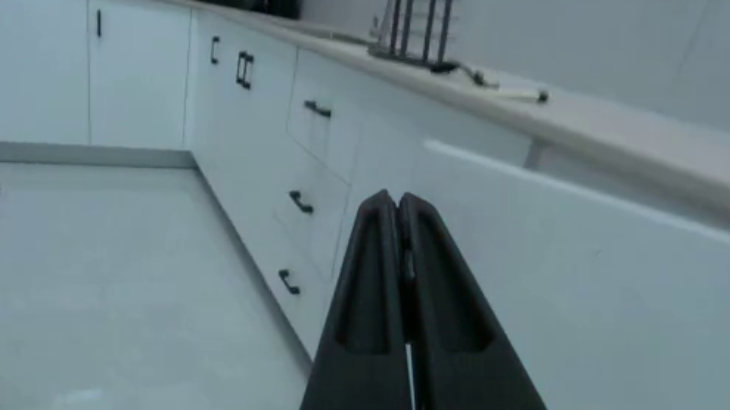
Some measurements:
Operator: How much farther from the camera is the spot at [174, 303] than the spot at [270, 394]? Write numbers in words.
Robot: Fourteen centimetres.
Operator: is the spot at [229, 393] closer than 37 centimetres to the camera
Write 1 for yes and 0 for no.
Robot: 0
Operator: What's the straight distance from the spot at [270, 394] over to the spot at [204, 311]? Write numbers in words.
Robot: Twenty-three centimetres.
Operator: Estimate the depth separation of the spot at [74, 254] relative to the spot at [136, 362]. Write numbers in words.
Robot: Twenty centimetres.
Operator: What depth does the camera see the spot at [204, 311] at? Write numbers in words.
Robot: Ninety-five centimetres.
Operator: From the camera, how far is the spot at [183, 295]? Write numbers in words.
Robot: Ninety-eight centimetres.
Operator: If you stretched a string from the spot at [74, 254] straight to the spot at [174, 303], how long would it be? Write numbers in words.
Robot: Twenty-eight centimetres.
